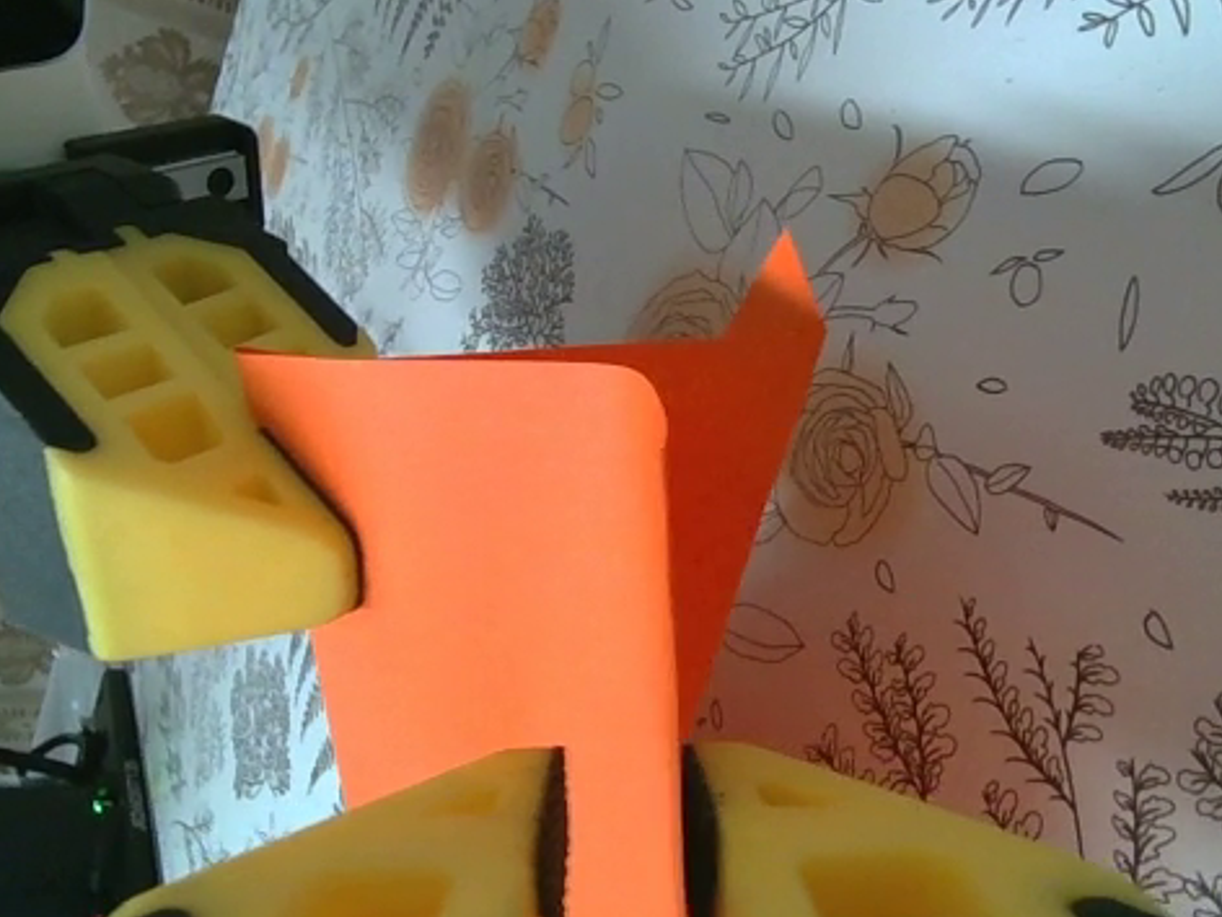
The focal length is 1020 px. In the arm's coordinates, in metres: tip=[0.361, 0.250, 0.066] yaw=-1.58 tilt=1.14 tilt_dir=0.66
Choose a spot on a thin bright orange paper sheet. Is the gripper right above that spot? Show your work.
Thin bright orange paper sheet: at (550, 509)
Going straight down, the gripper lands at: (978, 781)
Error right in the image ≈ -0.006 m
Error up in the image ≈ 0.028 m
Image right, in the arm's axes = (cos(yaw), sin(yaw)) = (cos(-1.58), sin(-1.58)) = (-0.009, -1.000)
Image up, in the arm's axes = (-sin(yaw), cos(yaw)) = (1.000, -0.009)
Move = error right * image right + error up * image up = -0.006 * (-0.009, -1.000) + 0.028 * (1.000, -0.009) = (0.028, 0.006) m
New position = tip + move = (0.361, 0.250) + (0.028, 0.006) = (0.389, 0.256) m
Length of the move = sqrt(0.028^2 + 0.006^2) = 0.029 m
Lined up (within 0.02 m)? 0.029 >= 0.02, so no
